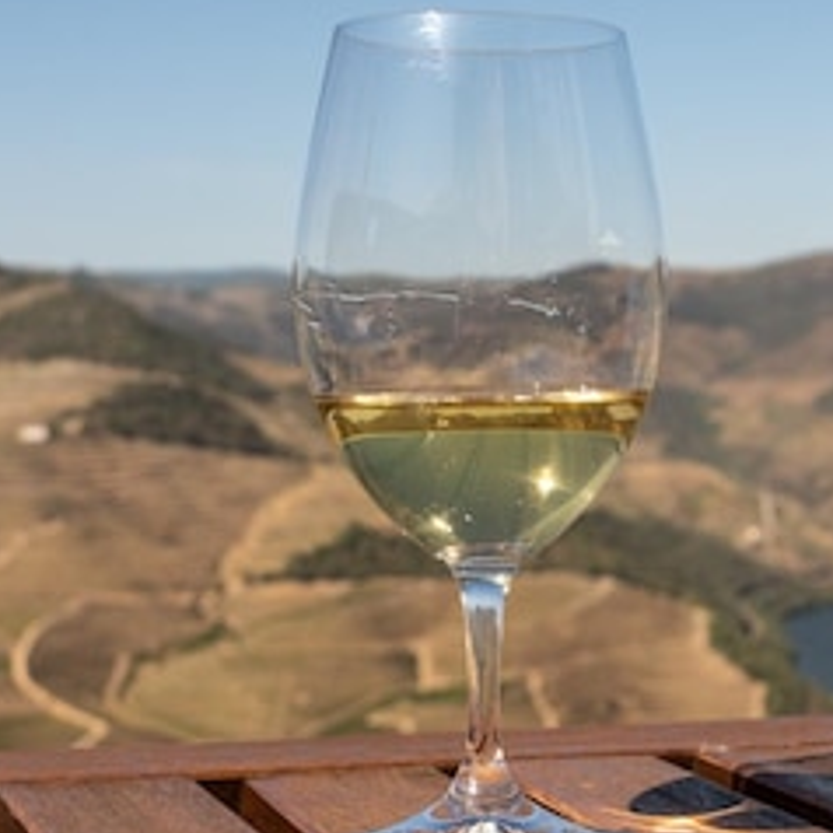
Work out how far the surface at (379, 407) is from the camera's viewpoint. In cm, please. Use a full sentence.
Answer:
From the viewpoint of this photo, the surface at (379, 407) is 73.2 cm away.
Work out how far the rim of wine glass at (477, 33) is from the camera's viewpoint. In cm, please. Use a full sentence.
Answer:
From the viewpoint of this photo, the rim of wine glass at (477, 33) is 74.2 cm away.
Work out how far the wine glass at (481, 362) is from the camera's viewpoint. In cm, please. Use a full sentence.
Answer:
From the viewpoint of this photo, the wine glass at (481, 362) is 72.8 cm away.
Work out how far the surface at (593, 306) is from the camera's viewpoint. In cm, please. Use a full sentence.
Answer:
From the viewpoint of this photo, the surface at (593, 306) is 73.9 cm away.
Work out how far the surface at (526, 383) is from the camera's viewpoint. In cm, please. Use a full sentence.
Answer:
From the viewpoint of this photo, the surface at (526, 383) is 73.3 cm away.
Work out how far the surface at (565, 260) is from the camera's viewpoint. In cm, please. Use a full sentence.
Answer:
From the viewpoint of this photo, the surface at (565, 260) is 73.5 cm away.
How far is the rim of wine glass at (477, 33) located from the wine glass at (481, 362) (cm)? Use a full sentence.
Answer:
The vector from the rim of wine glass at (477, 33) to the wine glass at (481, 362) has a length of 8.1 cm.
